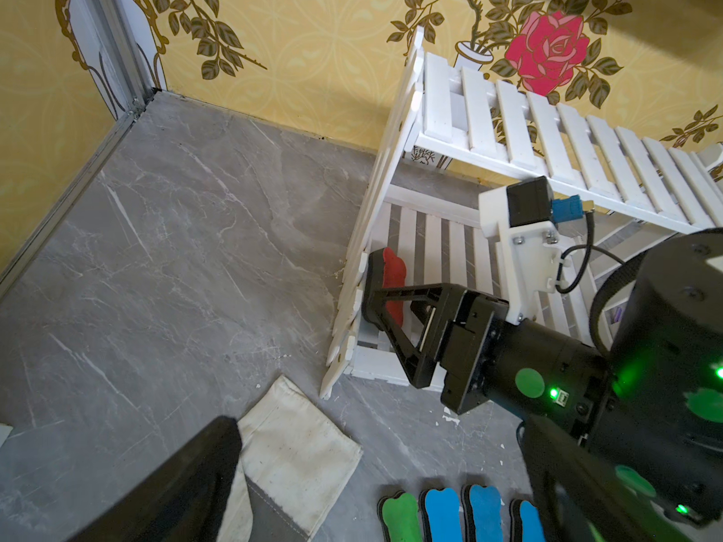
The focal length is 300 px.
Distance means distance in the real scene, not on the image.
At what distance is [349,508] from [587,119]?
0.424 m

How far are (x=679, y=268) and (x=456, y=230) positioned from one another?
0.847ft

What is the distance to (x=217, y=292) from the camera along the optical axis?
39.8cm

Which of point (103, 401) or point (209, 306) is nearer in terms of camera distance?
point (103, 401)

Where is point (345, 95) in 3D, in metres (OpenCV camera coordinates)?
(-0.028, -0.296, 0.536)

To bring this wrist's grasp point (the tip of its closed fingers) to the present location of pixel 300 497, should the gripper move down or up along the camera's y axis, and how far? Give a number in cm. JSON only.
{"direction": "down", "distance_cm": 16.6}

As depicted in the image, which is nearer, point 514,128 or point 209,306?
point 514,128

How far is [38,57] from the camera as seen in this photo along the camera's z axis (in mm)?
384

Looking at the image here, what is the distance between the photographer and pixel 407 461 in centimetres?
35.6

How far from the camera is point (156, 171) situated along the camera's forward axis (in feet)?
1.512

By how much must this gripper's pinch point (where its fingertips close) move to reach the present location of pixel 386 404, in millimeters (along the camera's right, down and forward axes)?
(27, 108, 283)

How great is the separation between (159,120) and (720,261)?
654 mm

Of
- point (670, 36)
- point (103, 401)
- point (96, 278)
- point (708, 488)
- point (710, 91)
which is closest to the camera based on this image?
point (708, 488)

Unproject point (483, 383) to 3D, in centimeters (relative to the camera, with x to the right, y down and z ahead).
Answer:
(7.6, 6.5, 18.5)

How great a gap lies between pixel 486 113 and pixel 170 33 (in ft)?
1.747

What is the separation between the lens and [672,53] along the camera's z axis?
0.437m

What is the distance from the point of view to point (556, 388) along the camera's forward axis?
15.8 cm

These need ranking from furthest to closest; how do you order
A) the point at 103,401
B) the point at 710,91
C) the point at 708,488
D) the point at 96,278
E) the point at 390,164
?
the point at 710,91 → the point at 96,278 → the point at 103,401 → the point at 390,164 → the point at 708,488

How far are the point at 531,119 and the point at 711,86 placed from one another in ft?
1.747

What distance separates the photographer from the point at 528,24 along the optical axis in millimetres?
427

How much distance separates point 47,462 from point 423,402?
37.8cm

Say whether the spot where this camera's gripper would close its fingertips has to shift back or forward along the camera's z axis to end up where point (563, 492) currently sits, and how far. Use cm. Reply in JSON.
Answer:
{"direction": "back", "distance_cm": 1.9}

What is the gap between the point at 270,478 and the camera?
315 mm

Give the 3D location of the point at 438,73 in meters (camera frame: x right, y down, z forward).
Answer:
(0.058, -0.138, 0.219)

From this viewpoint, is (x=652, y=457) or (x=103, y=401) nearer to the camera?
(x=652, y=457)

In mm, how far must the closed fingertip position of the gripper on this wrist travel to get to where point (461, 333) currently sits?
96

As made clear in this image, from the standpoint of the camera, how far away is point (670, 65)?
1.478ft
